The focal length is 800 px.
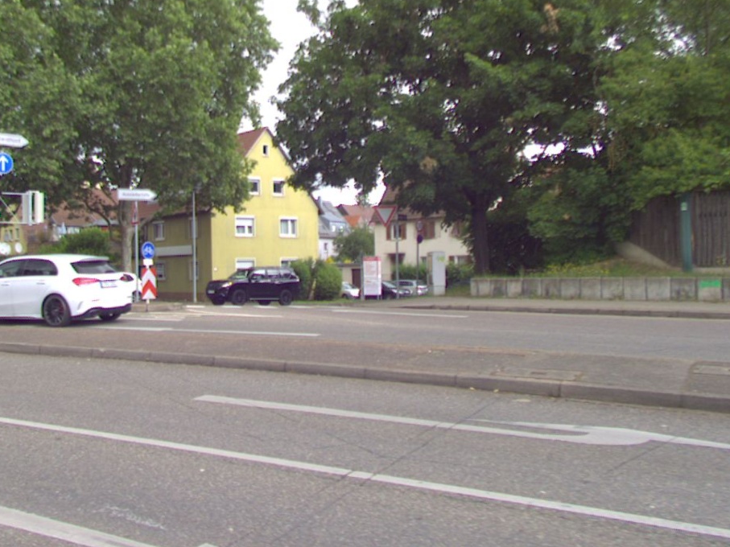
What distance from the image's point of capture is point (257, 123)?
45.9 meters

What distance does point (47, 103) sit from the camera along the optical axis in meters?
30.6

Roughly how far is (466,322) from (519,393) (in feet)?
27.0

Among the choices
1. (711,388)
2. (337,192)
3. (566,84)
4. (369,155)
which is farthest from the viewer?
(337,192)

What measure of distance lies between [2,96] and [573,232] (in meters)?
23.9

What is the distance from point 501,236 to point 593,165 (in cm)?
1502

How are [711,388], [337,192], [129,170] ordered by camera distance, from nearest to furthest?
[711,388]
[337,192]
[129,170]

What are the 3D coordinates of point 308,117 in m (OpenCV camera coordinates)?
(-2.03, -5.31, 28.11)

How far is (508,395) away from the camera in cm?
806

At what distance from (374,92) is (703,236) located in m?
11.1

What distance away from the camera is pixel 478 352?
1113 cm

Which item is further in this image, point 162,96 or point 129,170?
point 129,170

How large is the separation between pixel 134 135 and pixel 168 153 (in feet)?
21.2

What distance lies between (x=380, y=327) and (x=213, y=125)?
24.5m

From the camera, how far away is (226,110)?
43303 millimetres

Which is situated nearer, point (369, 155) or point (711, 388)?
point (711, 388)

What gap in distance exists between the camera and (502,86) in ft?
71.4

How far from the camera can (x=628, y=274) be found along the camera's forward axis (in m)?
20.3

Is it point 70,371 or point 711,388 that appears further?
point 70,371

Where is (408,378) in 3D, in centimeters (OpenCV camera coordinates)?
(42, 105, 851)

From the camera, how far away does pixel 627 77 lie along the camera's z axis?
20.3m

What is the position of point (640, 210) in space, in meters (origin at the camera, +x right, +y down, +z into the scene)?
(6.27, -1.44, 19.88)

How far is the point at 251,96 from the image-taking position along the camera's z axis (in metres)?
45.6
